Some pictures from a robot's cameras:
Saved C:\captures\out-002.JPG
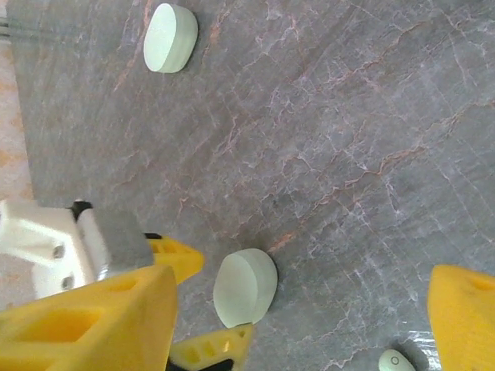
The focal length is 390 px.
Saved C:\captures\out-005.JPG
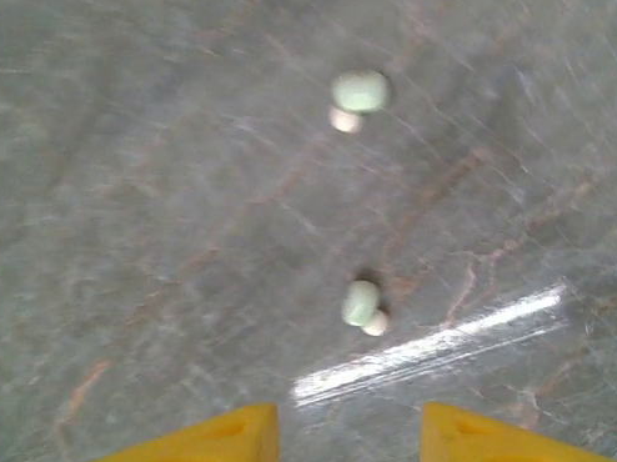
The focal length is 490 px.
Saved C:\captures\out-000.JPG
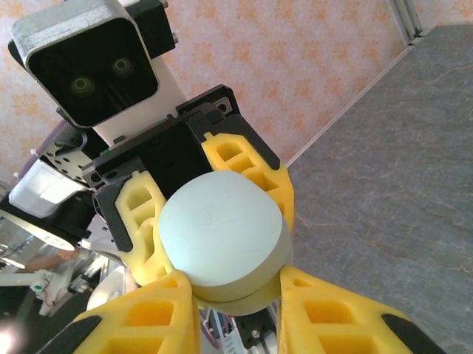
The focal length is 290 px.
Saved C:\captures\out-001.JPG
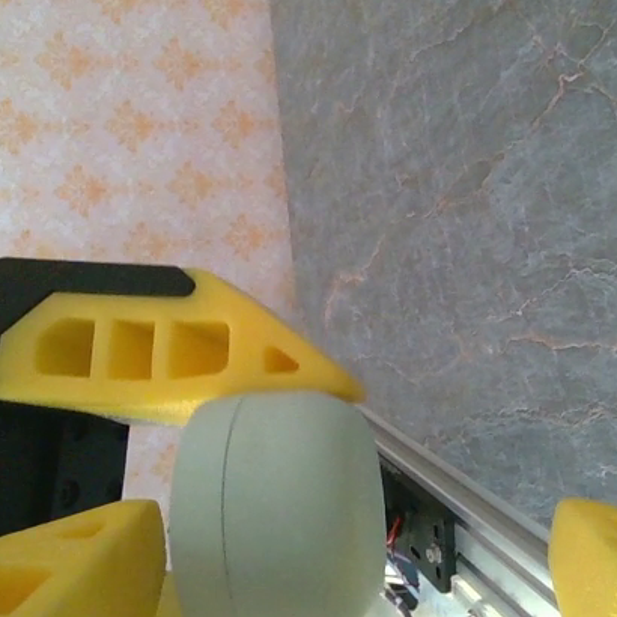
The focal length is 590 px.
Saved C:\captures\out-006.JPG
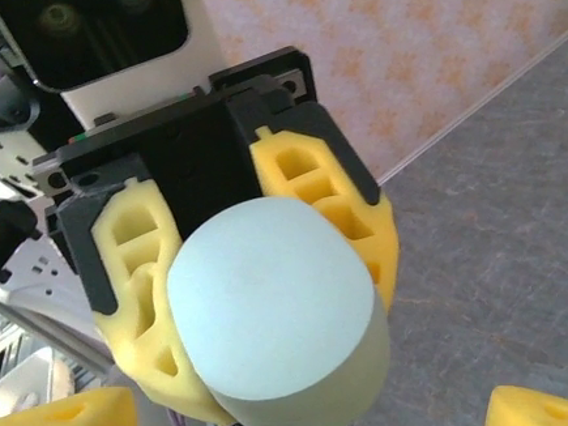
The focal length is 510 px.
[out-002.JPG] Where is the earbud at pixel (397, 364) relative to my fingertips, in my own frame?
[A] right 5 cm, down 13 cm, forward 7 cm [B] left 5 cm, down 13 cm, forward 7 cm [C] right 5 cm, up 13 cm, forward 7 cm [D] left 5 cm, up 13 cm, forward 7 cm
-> A
